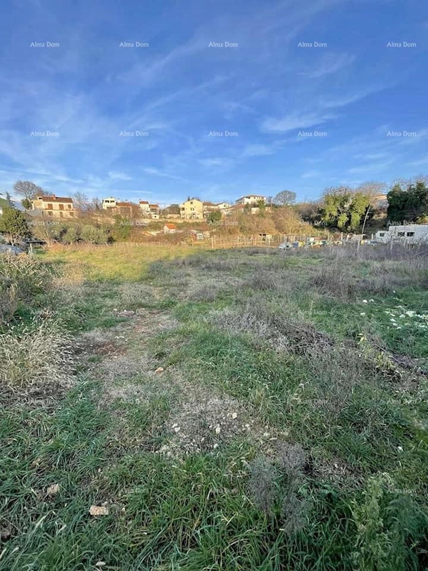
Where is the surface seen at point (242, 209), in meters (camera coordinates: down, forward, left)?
(-9.21, 30.44, -3.49)

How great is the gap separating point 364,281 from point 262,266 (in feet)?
13.0

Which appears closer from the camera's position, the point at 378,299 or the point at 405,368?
the point at 405,368

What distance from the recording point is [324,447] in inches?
66.9

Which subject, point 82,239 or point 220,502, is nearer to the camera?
point 220,502

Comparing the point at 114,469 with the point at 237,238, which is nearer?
the point at 114,469

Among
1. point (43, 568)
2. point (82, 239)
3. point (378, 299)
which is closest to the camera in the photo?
point (43, 568)

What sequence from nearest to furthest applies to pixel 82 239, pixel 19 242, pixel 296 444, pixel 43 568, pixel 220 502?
1. pixel 43 568
2. pixel 220 502
3. pixel 296 444
4. pixel 19 242
5. pixel 82 239

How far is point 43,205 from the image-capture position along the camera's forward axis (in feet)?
118

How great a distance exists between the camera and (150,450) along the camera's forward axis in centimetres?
171

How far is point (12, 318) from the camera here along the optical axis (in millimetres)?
3674

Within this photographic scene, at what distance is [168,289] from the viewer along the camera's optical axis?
6.52 m

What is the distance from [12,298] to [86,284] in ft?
10.00

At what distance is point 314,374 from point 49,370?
2586 mm

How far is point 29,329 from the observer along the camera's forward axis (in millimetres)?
3336

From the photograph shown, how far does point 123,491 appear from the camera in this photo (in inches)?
55.9

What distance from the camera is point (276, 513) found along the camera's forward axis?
4.13 ft

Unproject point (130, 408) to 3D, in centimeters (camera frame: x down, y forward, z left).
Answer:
(104, 211, 71)

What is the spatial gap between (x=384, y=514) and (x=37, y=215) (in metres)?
26.4

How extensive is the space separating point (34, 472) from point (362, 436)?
2.12m

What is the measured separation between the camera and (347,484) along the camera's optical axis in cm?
144

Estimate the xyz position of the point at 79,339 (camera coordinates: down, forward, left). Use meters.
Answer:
(0.75, 3.47, 1.87)

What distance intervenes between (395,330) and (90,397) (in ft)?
13.0
